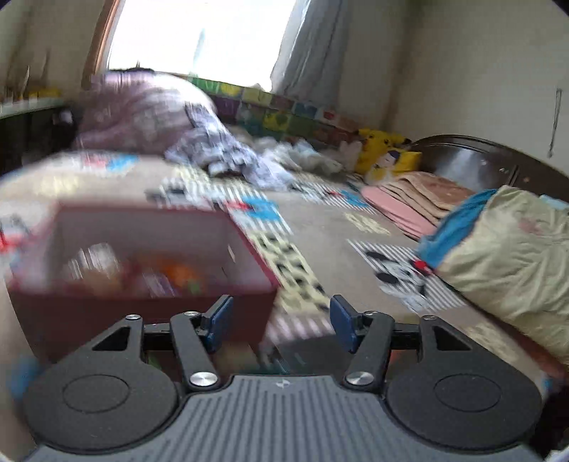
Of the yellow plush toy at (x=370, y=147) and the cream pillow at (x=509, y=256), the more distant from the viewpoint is the yellow plush toy.
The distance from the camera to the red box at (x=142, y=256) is 0.374 meters.
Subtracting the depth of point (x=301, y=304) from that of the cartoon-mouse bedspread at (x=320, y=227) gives 0.318 meters.
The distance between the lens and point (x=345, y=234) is 0.741 meters.
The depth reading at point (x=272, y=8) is 1.264 meters.
